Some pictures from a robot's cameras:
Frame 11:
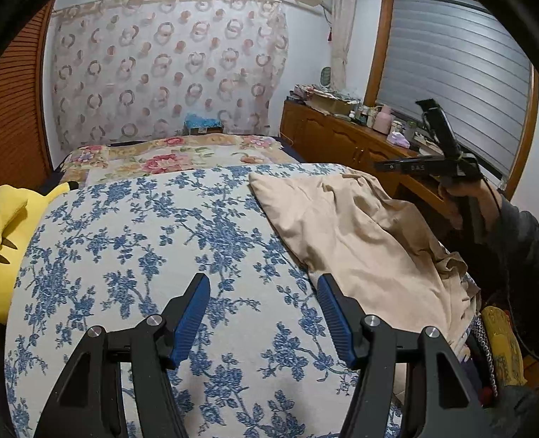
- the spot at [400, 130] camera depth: 1340 mm
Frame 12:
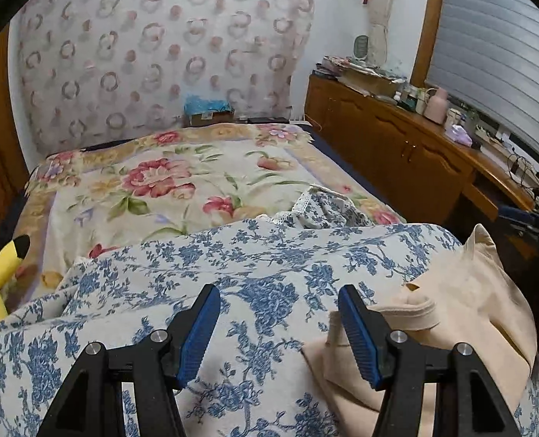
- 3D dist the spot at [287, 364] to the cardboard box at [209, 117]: 1586 mm
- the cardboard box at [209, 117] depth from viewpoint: 1467 mm
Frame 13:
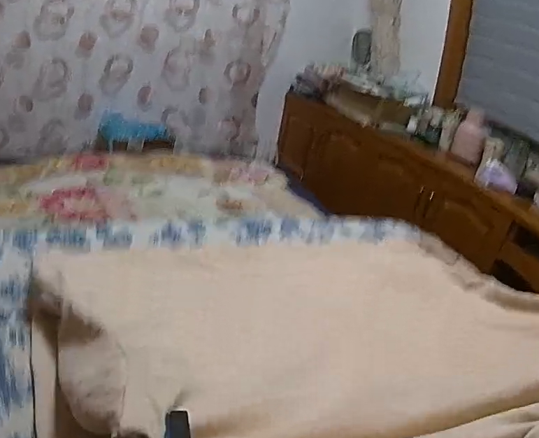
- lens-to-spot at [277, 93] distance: 2339 mm
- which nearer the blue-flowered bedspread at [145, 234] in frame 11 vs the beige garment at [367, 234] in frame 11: The blue-flowered bedspread
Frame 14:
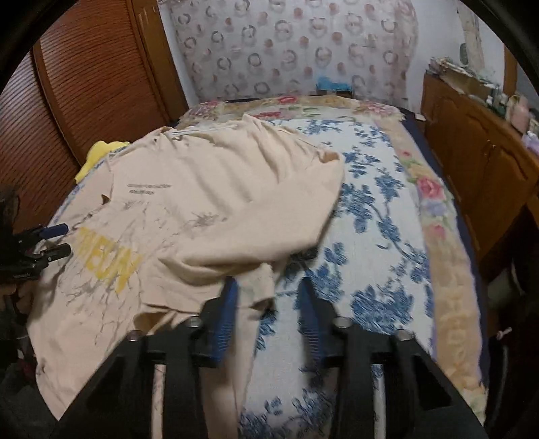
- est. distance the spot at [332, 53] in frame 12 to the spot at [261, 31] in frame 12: 647 mm
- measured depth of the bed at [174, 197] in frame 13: 1248 mm
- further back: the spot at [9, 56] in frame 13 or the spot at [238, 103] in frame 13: The spot at [238, 103] in frame 13
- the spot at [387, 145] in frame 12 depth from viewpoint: 1257 mm
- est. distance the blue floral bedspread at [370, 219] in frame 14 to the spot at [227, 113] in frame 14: 1393 mm
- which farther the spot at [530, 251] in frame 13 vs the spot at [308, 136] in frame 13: The spot at [308, 136] in frame 13
